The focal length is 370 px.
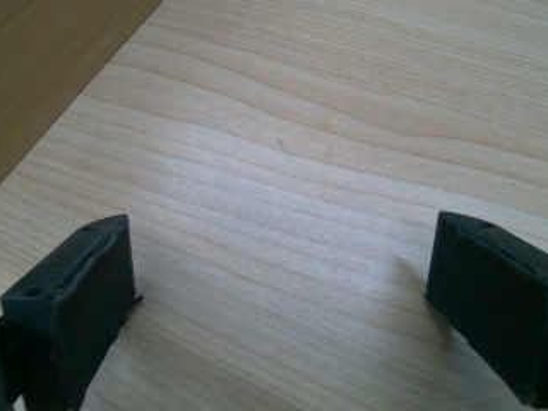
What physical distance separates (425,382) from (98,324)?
0.077m

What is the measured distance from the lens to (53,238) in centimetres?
10.5

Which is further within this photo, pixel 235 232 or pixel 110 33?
pixel 110 33

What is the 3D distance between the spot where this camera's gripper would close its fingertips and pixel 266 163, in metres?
0.022

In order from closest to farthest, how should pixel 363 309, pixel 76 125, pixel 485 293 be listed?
pixel 485 293 → pixel 363 309 → pixel 76 125

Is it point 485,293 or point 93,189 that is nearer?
point 485,293

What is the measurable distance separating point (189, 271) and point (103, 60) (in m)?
0.092

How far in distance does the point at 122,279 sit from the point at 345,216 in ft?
0.217

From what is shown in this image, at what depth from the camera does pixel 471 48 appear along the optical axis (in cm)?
15.4

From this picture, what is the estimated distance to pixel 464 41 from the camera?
15.6cm

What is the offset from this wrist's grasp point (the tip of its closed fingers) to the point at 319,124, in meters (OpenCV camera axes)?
(0.015, -0.035, 0.018)

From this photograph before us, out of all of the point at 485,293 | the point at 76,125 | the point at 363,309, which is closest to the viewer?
the point at 485,293

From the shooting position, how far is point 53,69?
0.388 feet

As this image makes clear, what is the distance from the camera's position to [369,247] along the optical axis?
110mm

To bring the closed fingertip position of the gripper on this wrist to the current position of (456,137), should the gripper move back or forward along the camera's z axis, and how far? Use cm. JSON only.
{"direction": "forward", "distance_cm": 1.9}

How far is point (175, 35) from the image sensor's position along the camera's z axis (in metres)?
0.150

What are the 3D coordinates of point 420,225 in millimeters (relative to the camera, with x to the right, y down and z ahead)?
(43, 6, 114)

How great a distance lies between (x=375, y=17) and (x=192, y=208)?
116 millimetres

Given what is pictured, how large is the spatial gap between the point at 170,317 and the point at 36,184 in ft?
0.205

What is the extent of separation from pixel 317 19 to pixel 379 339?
12.9 centimetres

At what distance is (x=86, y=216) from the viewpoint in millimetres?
109

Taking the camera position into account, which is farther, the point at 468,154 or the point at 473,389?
the point at 468,154

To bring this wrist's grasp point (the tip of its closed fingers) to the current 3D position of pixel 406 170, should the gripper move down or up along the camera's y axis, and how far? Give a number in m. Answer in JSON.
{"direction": "up", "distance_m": 0.018}

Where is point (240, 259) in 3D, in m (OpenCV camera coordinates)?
(-0.010, 0.015, 0.105)

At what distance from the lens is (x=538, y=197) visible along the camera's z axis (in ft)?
0.397

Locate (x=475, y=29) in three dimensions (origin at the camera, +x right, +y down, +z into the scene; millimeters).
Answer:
(83, -73, 160)

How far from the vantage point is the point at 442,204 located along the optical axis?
11.8 centimetres
